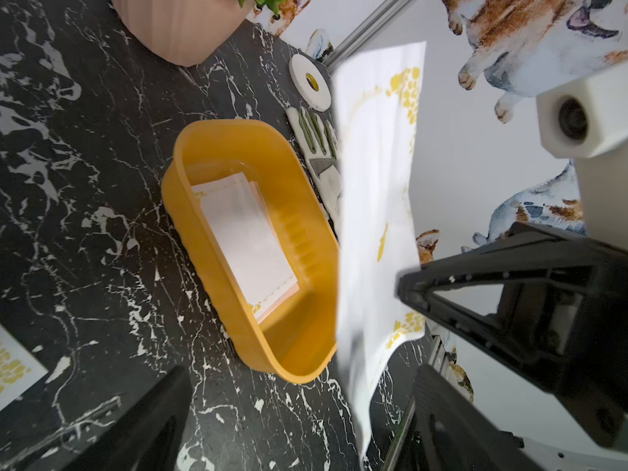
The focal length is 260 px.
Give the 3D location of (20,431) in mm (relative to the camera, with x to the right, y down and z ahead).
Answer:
(-168, 105, 146)

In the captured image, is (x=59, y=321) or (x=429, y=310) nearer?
(x=429, y=310)

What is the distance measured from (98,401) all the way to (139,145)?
0.656 ft

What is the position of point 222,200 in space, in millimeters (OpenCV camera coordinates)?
(-97, -35, 274)

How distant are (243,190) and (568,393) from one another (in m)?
0.282

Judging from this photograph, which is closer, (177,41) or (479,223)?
(177,41)

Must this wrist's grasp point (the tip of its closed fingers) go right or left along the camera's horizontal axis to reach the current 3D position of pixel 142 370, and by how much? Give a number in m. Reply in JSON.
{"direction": "left", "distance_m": 0.127}

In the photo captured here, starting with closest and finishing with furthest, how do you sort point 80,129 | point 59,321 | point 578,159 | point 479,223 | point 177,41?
point 578,159 → point 59,321 → point 80,129 → point 177,41 → point 479,223

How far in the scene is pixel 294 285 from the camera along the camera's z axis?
0.318 metres

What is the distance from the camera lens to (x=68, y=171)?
19.6 cm

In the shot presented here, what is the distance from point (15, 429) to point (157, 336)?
8.3cm

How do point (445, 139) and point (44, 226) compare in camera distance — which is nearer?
point (44, 226)

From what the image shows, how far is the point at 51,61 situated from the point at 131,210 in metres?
0.132

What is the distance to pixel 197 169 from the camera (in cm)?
27.3

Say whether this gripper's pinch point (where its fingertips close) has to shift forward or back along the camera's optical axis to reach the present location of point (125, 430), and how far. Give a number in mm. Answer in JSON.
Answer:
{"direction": "back", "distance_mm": 33}

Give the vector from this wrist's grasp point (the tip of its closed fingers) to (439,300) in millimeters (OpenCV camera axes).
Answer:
(66, -18, 38)

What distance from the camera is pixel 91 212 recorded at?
0.657 feet

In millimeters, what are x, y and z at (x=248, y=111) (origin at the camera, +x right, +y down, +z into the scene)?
(-97, -170, 380)

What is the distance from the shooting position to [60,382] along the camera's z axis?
0.534 ft

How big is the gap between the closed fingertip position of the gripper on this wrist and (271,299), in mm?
198

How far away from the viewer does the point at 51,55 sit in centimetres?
20.9

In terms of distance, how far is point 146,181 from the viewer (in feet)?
0.787

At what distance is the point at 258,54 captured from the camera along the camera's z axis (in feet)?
1.465

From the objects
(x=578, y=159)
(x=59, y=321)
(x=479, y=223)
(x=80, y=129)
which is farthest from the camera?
(x=479, y=223)

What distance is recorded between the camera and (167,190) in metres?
0.222

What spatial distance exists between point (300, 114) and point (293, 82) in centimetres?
9.1

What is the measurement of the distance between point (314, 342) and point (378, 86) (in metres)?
0.244
